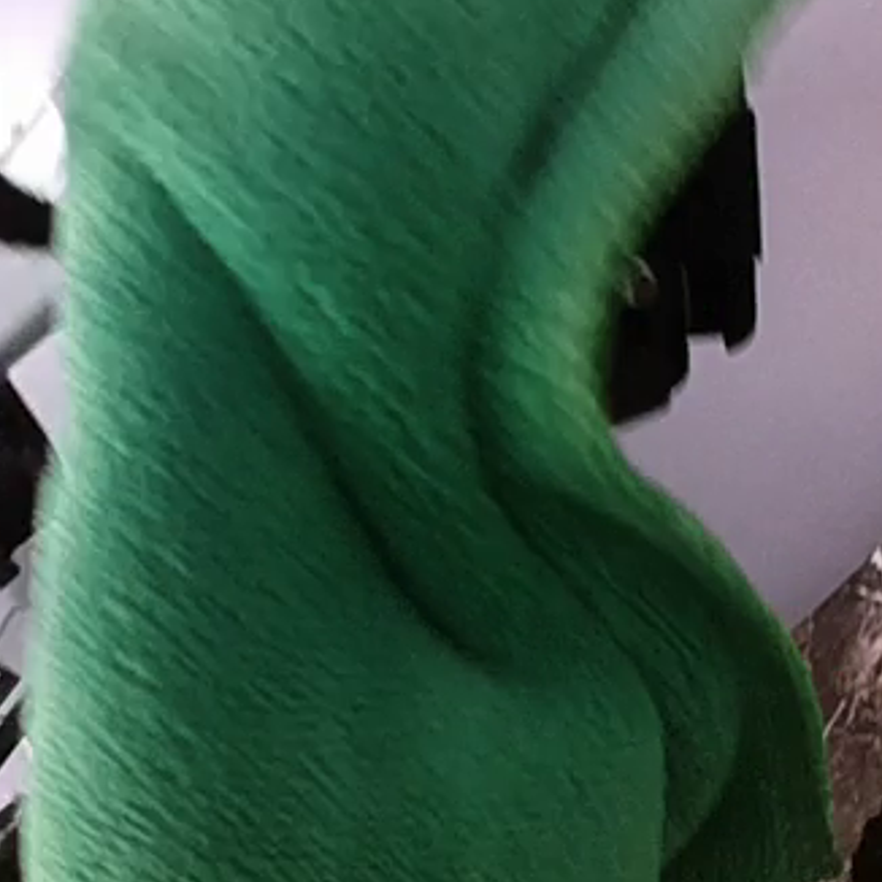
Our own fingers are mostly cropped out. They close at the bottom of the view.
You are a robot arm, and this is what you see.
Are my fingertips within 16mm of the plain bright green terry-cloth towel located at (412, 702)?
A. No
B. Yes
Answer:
A
